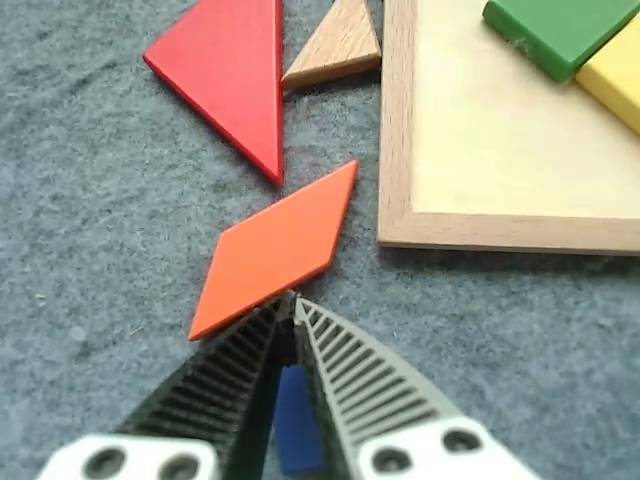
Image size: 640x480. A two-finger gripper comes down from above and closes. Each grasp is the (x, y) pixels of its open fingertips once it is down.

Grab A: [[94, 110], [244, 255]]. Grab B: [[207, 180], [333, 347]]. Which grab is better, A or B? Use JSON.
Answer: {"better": "B", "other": "finger_hits_object"}

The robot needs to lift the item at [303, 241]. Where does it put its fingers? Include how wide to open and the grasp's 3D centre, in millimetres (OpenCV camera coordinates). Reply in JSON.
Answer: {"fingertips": [[206, 222], [355, 273]], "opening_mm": 52, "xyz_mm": [-13, 2, 144]}

